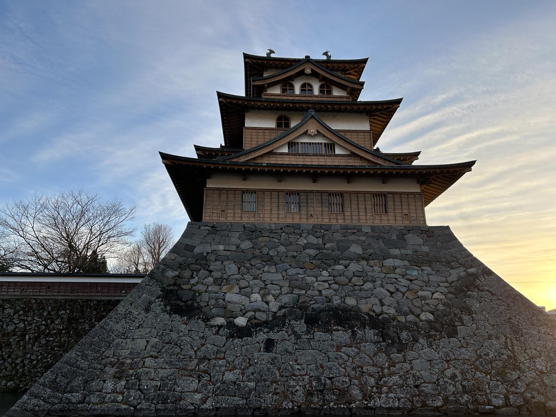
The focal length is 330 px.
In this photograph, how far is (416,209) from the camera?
12.5 metres

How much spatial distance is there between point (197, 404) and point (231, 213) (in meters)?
6.00

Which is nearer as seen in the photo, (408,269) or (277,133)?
(408,269)

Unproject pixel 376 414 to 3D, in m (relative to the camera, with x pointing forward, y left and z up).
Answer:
(8.41, -2.49, -5.22)

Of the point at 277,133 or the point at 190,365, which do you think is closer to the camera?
the point at 190,365

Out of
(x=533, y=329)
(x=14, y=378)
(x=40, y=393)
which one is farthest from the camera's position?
(x=14, y=378)

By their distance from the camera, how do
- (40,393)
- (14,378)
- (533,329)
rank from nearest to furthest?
1. (40,393)
2. (533,329)
3. (14,378)

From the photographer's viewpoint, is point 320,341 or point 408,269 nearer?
point 320,341

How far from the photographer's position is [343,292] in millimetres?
10414

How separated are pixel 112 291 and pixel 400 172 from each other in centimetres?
1196

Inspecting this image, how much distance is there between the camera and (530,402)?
884 cm

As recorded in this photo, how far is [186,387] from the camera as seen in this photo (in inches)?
331

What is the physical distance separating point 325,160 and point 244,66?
828cm

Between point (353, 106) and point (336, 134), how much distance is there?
106 inches

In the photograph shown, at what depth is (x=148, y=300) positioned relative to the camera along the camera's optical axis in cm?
975

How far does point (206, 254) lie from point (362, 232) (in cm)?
549

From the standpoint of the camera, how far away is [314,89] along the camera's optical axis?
16.6 m

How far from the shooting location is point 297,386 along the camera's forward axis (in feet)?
28.2

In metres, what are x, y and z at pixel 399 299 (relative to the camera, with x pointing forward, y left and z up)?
(10.41, -3.80, -2.87)

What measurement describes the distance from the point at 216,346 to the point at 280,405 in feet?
7.40

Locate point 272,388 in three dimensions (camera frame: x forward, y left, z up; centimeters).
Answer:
(851, 14, -461)

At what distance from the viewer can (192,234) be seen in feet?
37.4

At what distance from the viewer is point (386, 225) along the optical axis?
39.8ft
